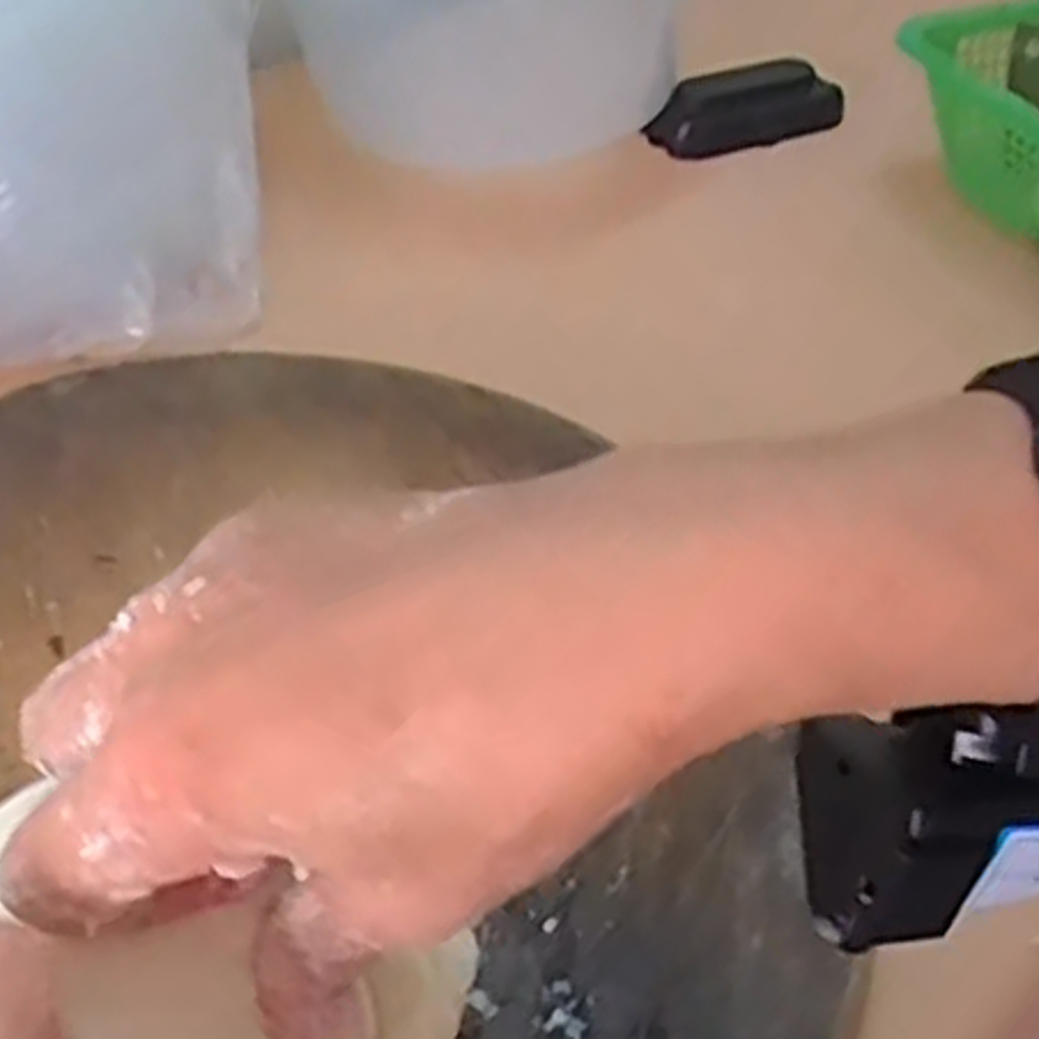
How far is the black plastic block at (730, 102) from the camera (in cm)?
72.9
